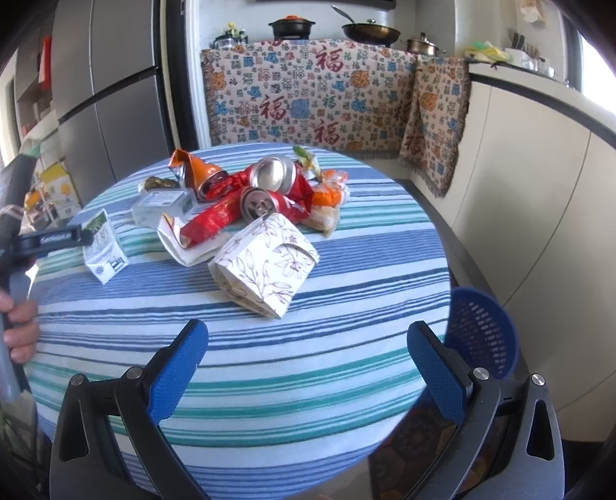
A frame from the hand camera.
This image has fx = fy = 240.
> If the blue basket @ x=482, y=332 were pushed sideways toward the image's middle, would it go right or left?
Left
> Tapping the blue basket @ x=482, y=332 on its right edge sends it which way, toward the centre or away from the centre of the image?
Toward the centre
